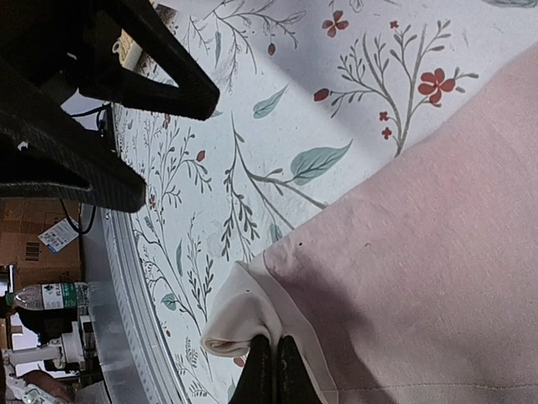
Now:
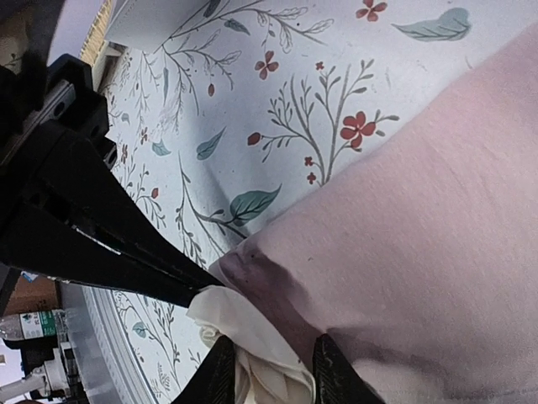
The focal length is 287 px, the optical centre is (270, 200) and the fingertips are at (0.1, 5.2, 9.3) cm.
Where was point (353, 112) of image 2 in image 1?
[431, 69]
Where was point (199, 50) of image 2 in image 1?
[257, 12]
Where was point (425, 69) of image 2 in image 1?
[501, 32]
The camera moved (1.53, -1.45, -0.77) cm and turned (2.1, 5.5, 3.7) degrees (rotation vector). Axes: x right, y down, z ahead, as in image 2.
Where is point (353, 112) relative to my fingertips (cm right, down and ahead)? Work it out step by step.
In image 1: (431, 69)
Lens distortion: too large to triangulate
Depth ≈ 9.6 cm
Right of the camera ≈ 2.9 cm
Down from the camera ≈ -3.1 cm
Offset = (right, down, depth) - fingertips = (2.9, -3.1, 9.6) - (0.1, 5.2, 9.3) = (2.8, -8.3, 0.3) cm
Is that point where the fingertips would close? no
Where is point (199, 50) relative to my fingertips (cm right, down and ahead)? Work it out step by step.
In image 1: (257, 12)
Lens distortion: too large to triangulate
Depth ≈ 16.5 cm
Right of the camera ≈ -4.6 cm
Down from the camera ≈ -9.7 cm
Offset = (right, down, depth) - fingertips = (-4.6, -9.7, 16.5) - (0.1, 5.2, 9.3) = (-4.7, -14.9, 7.2) cm
Is that point where the fingertips would close? no
